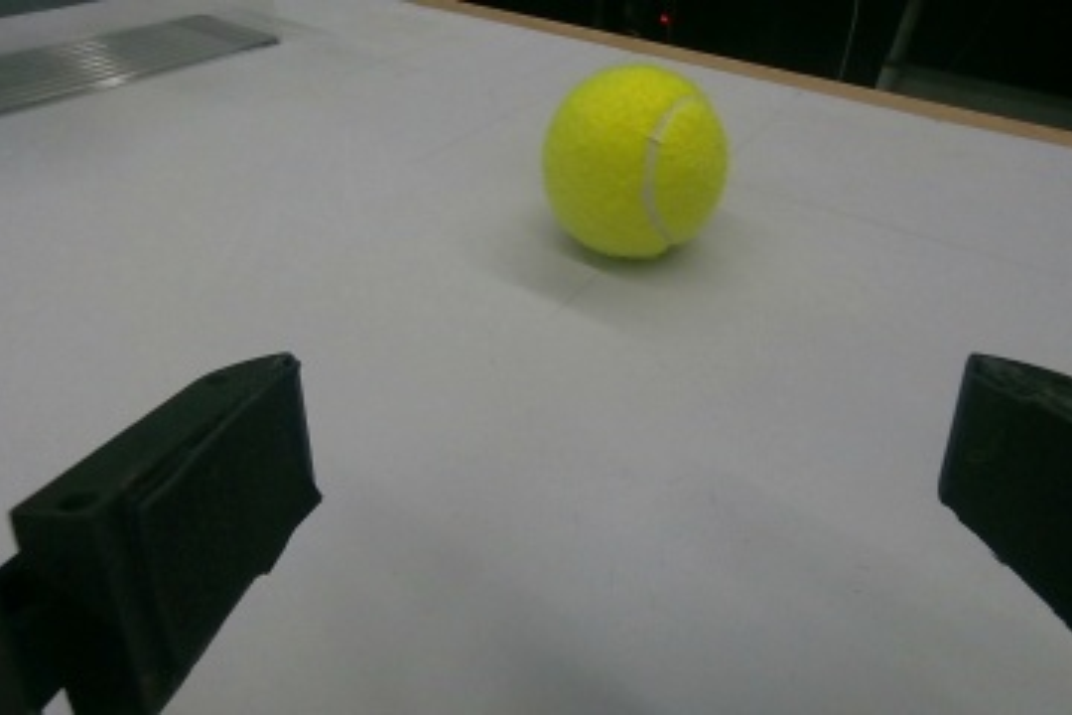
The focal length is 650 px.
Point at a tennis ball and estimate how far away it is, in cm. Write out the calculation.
Position in the image: (635, 156)
Edge pixels: (635, 67), (635, 257)
Span in the image = 257 - 67 = 190 px
Physical span ≈ 6.2 cm
Distance from the camera = focal length * physical span / span in the image = 650 * 6.2 / 190 = 21.2 cm
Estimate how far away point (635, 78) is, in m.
0.210
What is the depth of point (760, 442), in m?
0.181
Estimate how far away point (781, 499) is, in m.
0.166
